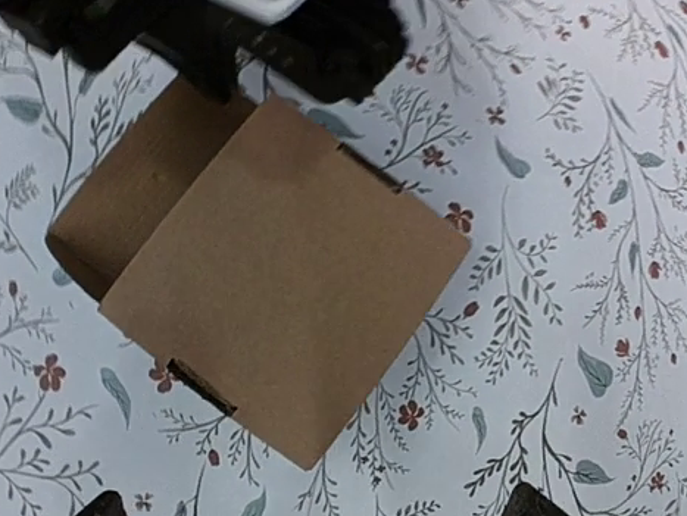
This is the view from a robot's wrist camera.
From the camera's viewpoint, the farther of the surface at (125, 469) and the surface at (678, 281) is the surface at (678, 281).
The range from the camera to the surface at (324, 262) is 18.5 cm.
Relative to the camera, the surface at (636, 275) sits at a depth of 27.5 cm.
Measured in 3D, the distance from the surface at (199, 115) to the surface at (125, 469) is 18.3 cm.
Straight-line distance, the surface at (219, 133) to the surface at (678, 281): 29.6 cm.
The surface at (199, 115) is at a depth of 23.9 cm.
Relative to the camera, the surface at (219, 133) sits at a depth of 24.2 cm.
